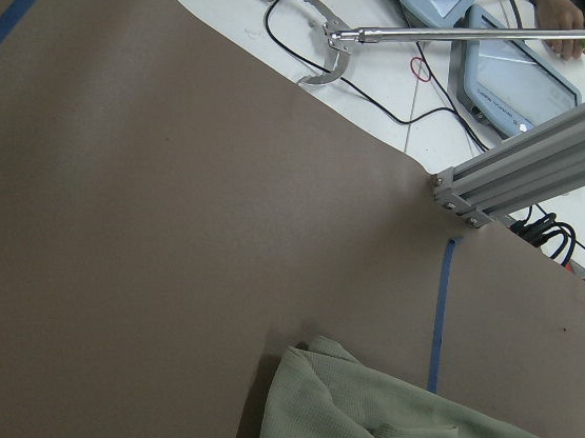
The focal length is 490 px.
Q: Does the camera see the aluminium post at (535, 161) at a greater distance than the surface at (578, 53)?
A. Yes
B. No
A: B
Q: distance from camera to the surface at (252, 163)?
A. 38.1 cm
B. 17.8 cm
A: A
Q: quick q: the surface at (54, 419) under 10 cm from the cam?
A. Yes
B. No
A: B
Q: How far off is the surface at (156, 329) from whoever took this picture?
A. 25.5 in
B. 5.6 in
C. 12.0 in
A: C
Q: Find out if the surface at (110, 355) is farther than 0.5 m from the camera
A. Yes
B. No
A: B
